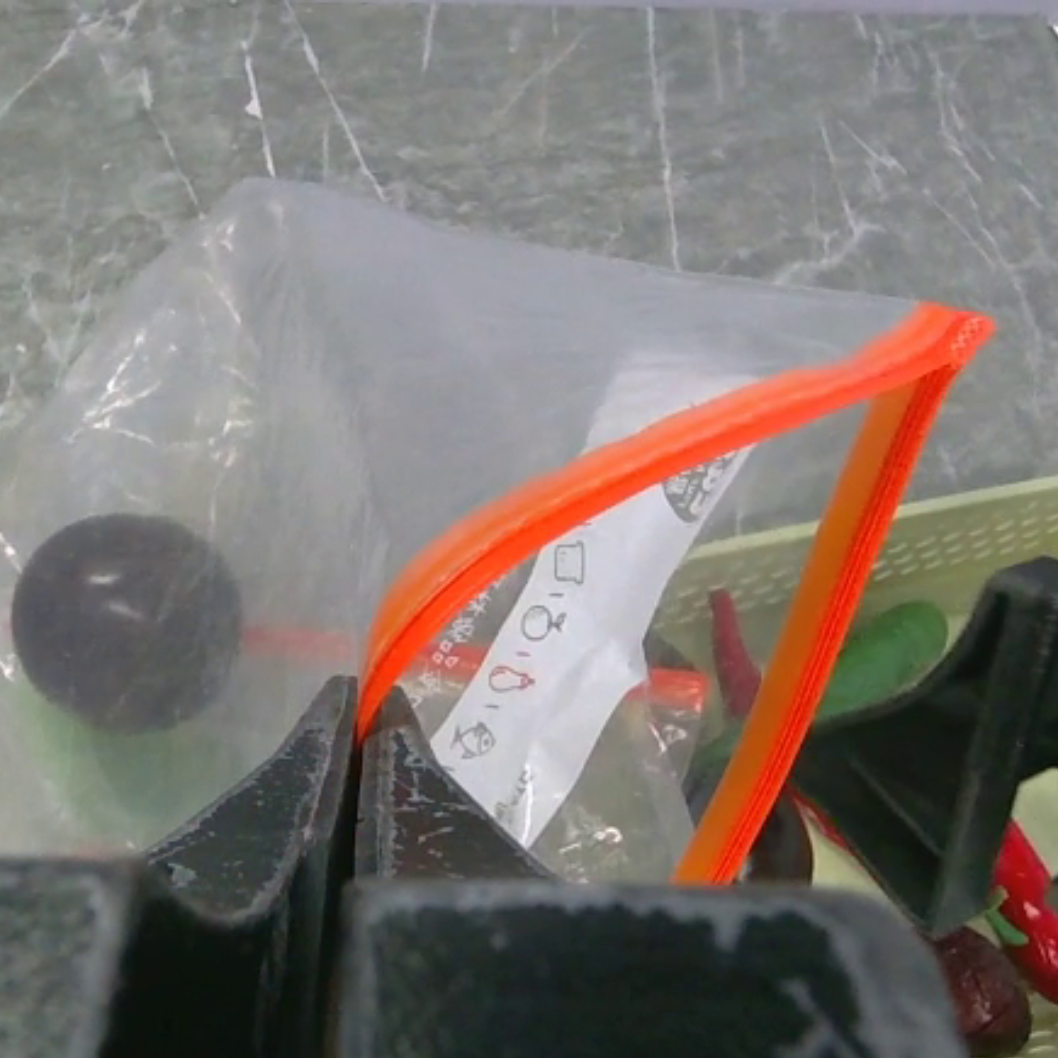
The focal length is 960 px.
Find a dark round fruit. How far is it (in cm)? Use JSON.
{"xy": [127, 614], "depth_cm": 35.0}
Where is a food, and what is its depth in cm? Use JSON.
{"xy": [986, 991], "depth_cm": 34.2}
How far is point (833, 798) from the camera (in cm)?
28.4
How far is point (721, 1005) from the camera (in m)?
0.033
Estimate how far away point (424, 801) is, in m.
0.095
